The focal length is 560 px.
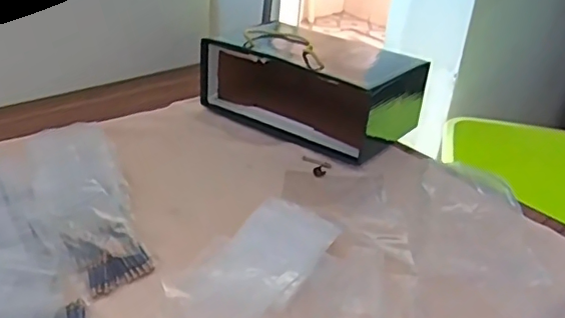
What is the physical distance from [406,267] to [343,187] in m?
0.15

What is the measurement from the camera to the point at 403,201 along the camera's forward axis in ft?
2.04

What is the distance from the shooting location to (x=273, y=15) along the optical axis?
2.41 metres

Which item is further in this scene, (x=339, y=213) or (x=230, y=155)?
(x=230, y=155)

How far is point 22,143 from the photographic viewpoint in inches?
26.16

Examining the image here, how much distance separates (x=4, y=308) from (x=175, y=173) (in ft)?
0.82

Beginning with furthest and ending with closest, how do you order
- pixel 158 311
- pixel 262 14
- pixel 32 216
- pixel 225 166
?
pixel 262 14 → pixel 225 166 → pixel 32 216 → pixel 158 311

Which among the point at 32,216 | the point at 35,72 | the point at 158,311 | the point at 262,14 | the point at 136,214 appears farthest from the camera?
the point at 262,14

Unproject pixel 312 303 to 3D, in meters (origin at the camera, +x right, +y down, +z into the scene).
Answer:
(0.026, 0.125, 0.487)

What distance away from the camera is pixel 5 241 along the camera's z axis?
0.50 m

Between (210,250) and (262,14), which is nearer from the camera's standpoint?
(210,250)

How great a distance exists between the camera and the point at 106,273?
19.87 inches

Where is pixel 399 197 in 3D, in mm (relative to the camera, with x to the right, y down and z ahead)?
(130, 43, 628)

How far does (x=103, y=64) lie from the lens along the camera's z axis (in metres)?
1.01

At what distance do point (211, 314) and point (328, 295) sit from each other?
0.339 ft

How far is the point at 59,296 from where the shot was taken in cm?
46.7

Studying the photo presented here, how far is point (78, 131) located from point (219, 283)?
290mm

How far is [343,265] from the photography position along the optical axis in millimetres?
523

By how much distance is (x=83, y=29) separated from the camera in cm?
101.1

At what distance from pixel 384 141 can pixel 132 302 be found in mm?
430

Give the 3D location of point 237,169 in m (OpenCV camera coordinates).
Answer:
(-0.055, 0.013, 0.689)

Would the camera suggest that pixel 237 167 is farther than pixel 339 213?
Yes

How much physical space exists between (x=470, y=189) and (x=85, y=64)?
70.1cm
